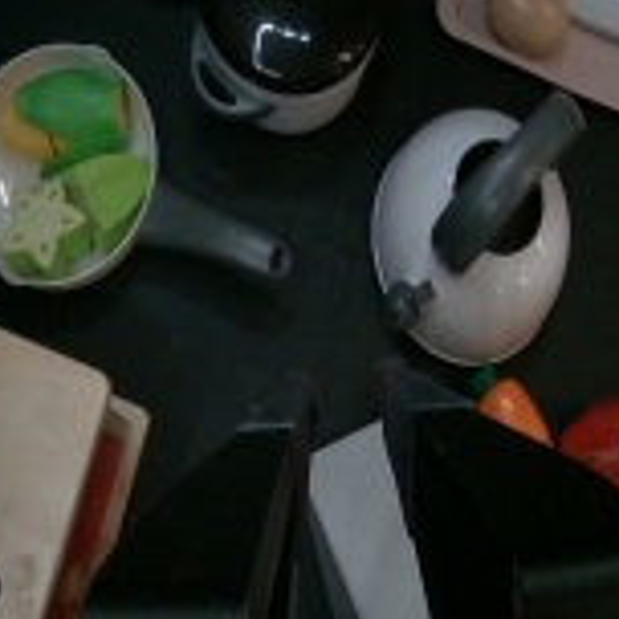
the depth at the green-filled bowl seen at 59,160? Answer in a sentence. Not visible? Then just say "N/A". That's 378 mm.
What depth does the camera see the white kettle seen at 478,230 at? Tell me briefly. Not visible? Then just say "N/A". Approximately 297 mm.
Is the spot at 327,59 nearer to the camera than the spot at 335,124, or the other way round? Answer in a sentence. The spot at 327,59 is nearer.
